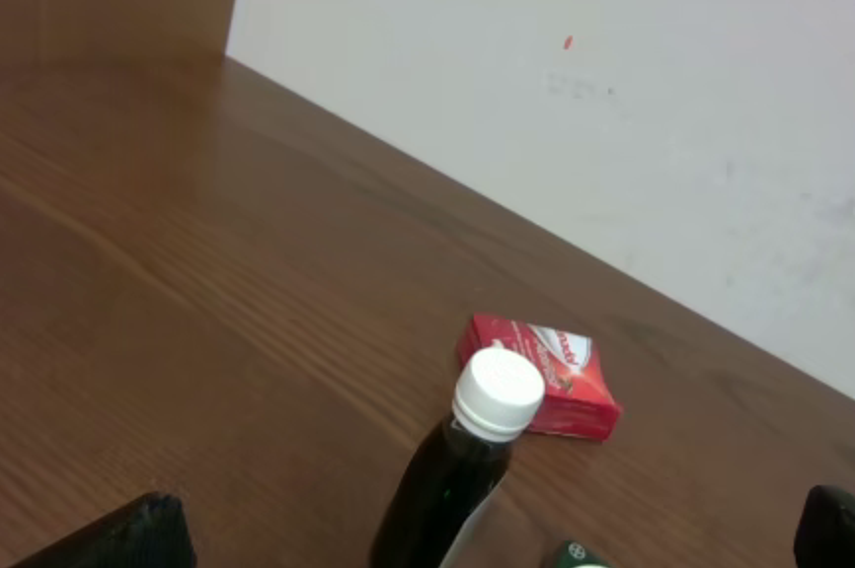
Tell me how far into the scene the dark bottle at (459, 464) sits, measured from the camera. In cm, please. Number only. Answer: 22.8
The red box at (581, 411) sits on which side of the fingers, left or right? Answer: right
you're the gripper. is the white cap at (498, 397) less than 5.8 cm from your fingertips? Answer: No
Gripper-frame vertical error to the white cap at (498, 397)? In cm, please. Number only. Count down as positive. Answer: 5.3
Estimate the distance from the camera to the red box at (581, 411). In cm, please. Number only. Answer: 37.6
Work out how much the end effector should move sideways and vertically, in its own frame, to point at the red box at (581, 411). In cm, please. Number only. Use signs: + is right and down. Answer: [6.0, 15.3]
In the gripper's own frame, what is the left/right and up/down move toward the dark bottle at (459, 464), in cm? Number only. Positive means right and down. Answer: [-0.6, 8.2]
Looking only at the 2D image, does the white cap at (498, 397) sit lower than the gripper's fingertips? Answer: No
